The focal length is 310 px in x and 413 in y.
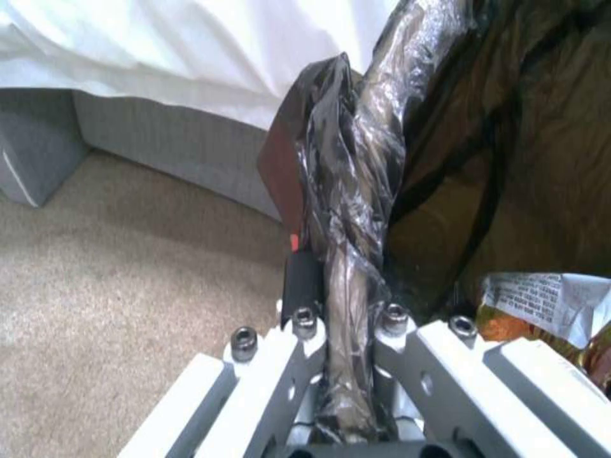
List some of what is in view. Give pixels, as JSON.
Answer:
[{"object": "printed wrapper", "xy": [547, 301]}]

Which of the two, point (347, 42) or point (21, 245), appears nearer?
point (347, 42)

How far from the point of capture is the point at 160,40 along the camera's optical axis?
0.351m

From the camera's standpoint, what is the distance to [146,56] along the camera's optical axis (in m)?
0.357

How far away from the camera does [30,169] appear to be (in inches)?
21.32

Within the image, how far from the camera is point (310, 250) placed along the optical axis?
129 mm

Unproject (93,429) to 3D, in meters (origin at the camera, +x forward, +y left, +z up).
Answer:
(0.416, 0.285, -0.202)

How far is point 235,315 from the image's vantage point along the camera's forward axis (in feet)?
1.746

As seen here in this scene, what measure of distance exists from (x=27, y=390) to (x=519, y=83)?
0.606 meters

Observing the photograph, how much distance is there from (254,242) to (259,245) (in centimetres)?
1.2

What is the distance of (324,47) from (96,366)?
1.507 ft

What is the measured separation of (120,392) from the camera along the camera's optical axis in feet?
1.451

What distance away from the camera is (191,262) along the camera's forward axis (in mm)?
567

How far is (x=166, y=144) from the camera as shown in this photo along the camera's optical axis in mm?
599

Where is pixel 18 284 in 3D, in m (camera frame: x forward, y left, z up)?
(0.492, 0.457, -0.064)

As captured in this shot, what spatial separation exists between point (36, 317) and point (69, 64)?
0.297m

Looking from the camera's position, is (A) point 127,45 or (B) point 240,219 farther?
(B) point 240,219
